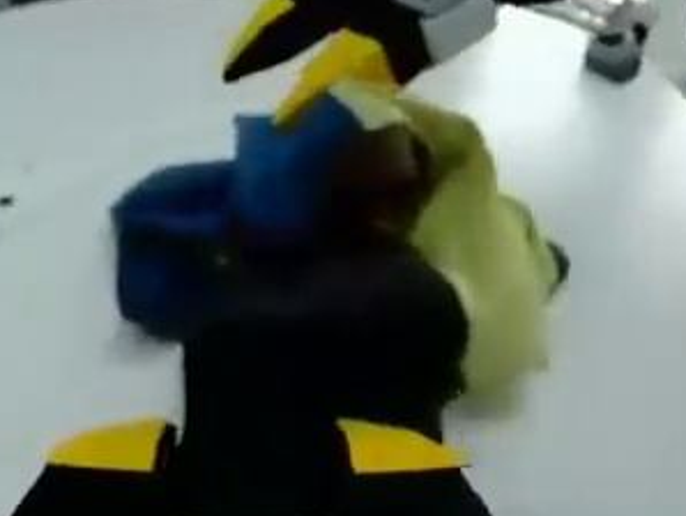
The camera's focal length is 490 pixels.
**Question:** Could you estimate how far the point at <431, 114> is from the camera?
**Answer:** 201mm.

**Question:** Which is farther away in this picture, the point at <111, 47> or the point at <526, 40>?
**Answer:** The point at <526, 40>.

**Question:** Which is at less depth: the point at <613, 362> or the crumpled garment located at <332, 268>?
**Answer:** The crumpled garment located at <332, 268>.

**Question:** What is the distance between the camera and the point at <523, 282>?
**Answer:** 173mm.

